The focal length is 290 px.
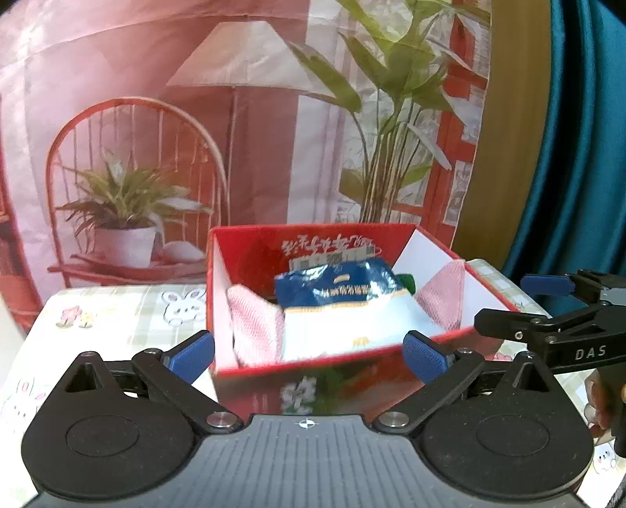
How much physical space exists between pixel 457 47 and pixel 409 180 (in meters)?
0.315

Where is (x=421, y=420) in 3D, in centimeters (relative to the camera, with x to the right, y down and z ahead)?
(2.7, 3.7, 5.7)

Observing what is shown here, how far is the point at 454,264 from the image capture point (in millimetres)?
342

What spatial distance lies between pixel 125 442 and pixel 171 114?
0.511 meters

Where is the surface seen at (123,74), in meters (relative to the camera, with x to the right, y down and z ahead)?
(-0.323, -0.328, 0.347)

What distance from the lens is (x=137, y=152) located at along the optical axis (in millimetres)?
433

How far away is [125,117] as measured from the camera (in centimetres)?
39.3

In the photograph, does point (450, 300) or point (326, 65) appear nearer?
point (450, 300)

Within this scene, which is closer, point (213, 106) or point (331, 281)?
point (331, 281)

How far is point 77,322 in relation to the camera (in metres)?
0.342

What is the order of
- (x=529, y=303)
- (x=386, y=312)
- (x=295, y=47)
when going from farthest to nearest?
(x=529, y=303) > (x=295, y=47) > (x=386, y=312)

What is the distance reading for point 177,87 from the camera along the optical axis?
389 mm

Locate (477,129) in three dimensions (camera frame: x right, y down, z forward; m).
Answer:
(0.367, -0.287, 0.500)

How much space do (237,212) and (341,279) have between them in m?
0.290

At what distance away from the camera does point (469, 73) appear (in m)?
0.430

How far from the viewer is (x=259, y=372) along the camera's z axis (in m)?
0.185

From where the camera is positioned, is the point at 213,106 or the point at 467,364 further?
the point at 213,106

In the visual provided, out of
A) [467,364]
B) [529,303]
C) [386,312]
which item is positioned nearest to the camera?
[467,364]

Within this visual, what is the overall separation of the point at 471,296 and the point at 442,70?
432 millimetres

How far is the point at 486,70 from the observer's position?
424mm

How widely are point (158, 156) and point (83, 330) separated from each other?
324 mm

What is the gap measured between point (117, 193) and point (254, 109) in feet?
1.006

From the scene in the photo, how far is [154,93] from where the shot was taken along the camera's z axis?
384 millimetres
